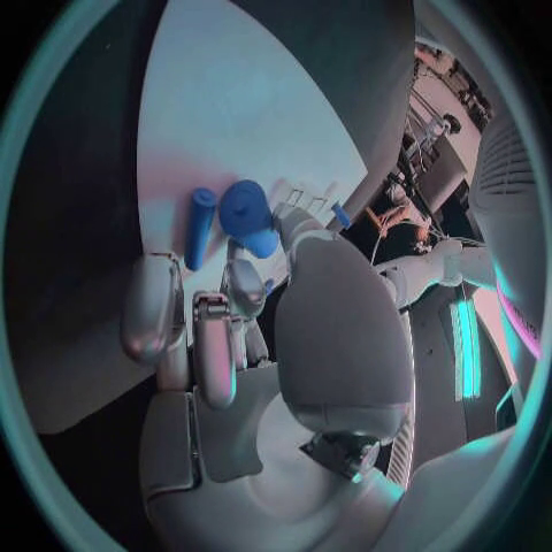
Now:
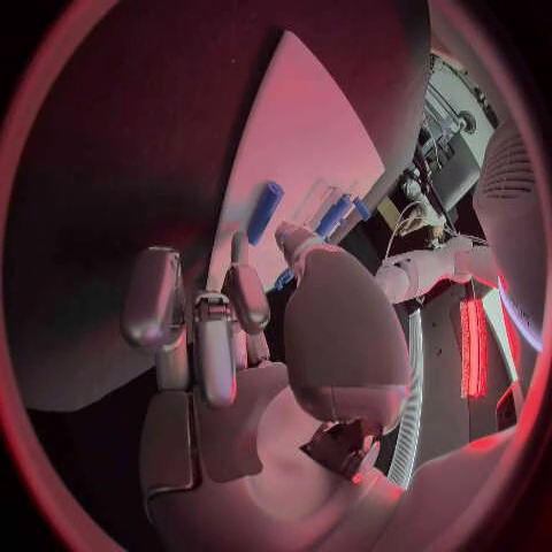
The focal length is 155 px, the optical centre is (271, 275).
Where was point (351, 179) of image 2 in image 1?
[328, 183]
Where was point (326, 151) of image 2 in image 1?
[286, 143]
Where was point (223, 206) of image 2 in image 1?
[146, 226]
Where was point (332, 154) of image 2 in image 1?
[297, 148]
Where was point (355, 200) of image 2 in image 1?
[334, 206]
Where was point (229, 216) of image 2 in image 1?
[158, 238]
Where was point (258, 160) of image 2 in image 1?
[178, 161]
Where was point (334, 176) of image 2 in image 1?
[303, 178]
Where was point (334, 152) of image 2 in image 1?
[298, 145]
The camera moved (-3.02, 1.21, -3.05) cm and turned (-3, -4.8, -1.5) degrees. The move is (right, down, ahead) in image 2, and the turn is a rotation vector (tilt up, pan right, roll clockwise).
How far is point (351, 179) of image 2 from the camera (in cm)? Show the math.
Match in image 1: (328, 183)
Lens distortion: too large to triangulate
Depth: about 20.2 cm
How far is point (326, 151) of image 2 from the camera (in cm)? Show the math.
Match in image 1: (286, 143)
Lens distortion: too large to triangulate
Depth: about 12.2 cm
